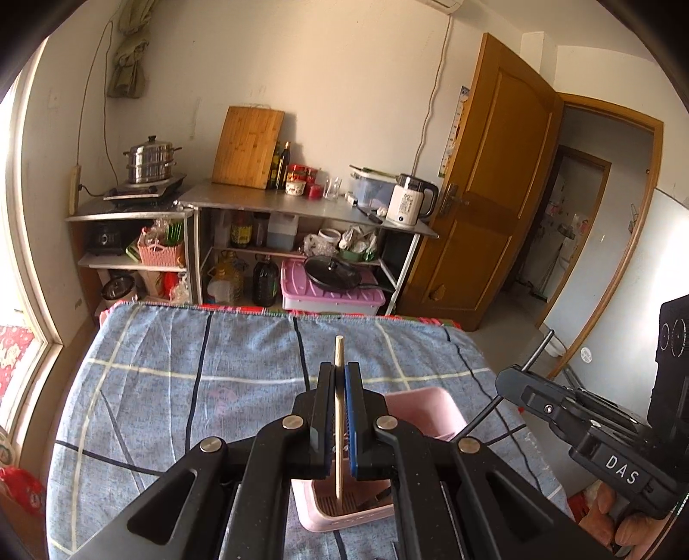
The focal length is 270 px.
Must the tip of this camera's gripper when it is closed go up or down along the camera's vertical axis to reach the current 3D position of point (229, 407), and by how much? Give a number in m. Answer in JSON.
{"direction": "down", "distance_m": 0.107}

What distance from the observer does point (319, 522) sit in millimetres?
195

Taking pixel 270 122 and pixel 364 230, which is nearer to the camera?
pixel 270 122

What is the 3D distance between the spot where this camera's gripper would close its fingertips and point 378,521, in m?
0.245

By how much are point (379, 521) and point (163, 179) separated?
1381 mm

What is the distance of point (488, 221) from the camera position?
4.406 feet

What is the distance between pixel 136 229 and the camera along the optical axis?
96.5 centimetres

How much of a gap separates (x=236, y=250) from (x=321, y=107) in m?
0.918

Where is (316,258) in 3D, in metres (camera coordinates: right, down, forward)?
(-0.132, -0.226, 1.379)

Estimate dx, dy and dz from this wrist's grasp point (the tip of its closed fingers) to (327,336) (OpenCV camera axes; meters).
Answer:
(-0.025, 0.027, 0.343)

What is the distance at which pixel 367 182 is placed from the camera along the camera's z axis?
1.237 meters

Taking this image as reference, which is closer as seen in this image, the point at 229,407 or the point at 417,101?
the point at 229,407

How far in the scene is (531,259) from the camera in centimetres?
276.6

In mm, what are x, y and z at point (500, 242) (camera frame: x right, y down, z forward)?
(1028, -383, 1458)

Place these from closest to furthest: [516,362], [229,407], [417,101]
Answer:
[229,407]
[417,101]
[516,362]

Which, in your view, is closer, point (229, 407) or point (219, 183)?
point (229, 407)

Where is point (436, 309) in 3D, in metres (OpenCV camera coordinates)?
(0.630, 0.052, 1.681)

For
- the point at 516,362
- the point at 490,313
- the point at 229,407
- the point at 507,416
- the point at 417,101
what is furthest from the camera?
the point at 490,313

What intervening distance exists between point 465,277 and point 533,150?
0.971 m

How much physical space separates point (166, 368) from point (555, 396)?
0.446 metres

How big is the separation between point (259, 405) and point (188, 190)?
111.5 cm

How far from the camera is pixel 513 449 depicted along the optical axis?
1.074 feet

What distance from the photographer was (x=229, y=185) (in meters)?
1.198

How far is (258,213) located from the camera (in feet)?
4.367

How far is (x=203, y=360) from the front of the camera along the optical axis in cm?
36.3

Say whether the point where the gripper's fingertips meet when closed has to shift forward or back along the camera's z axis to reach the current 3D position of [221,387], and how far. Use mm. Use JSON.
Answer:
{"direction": "forward", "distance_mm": 205}

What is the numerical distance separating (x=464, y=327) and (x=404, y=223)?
1.111 metres
